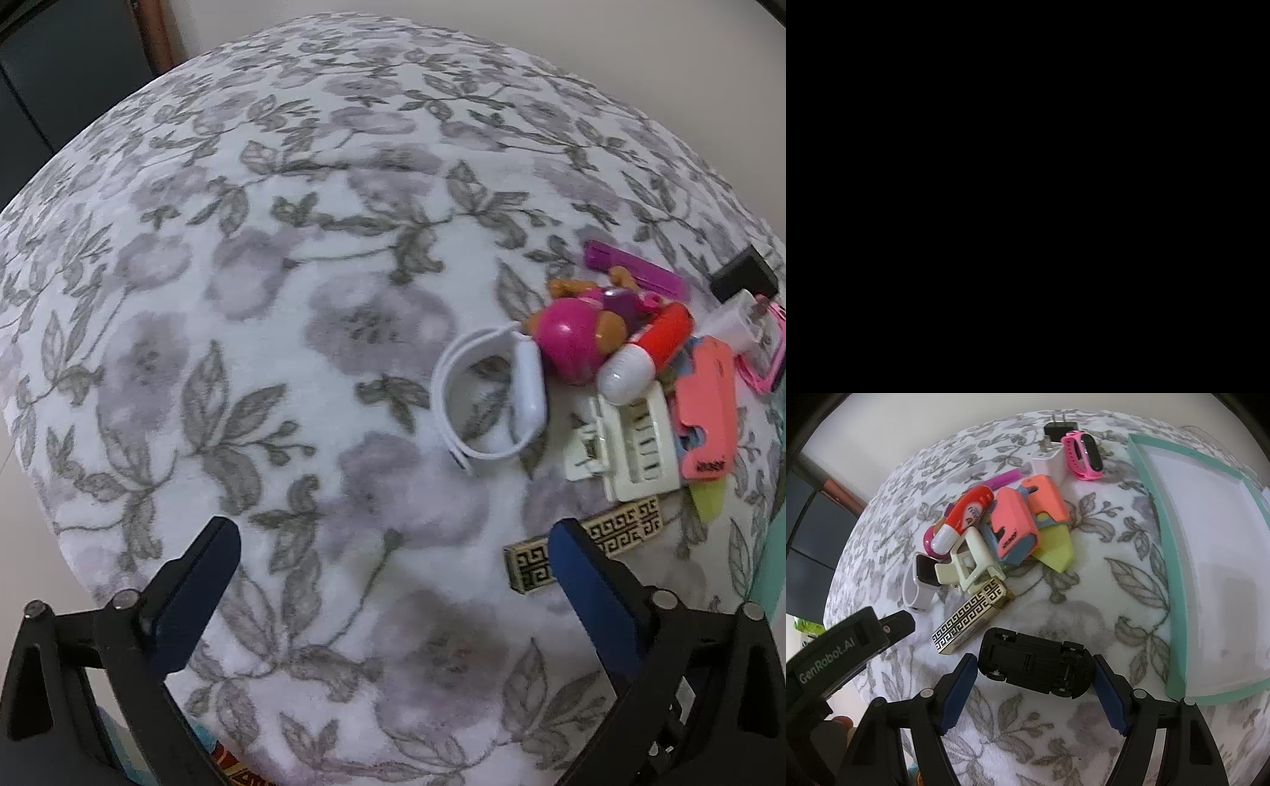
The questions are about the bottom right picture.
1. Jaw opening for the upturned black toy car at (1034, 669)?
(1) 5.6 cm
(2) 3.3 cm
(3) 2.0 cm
(2)
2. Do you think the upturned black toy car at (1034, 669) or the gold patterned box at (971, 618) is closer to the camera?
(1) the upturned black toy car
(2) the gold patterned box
(1)
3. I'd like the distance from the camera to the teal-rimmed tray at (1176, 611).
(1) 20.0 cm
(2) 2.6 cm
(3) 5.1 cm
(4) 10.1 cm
(4)
